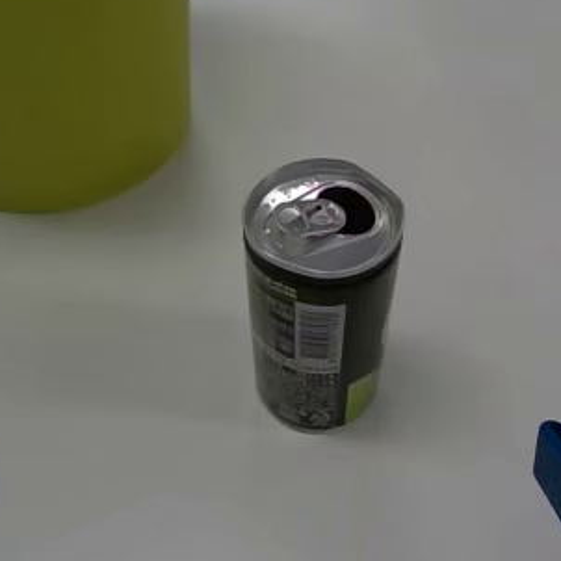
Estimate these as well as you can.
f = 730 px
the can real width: 4.8 cm
